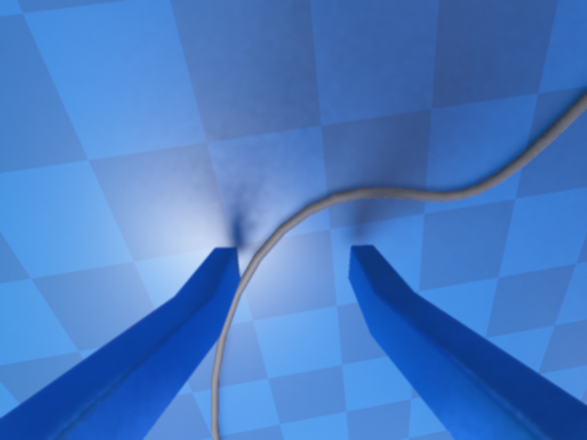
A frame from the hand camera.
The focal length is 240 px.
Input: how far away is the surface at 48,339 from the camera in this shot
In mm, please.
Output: 119
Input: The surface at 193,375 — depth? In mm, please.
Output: 137
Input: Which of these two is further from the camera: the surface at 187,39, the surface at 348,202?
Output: surface at 348,202
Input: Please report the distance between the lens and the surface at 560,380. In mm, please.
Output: 171
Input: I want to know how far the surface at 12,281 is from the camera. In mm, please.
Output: 106
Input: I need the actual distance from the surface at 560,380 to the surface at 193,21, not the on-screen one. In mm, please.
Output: 306
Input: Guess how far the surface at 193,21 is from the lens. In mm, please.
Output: 79
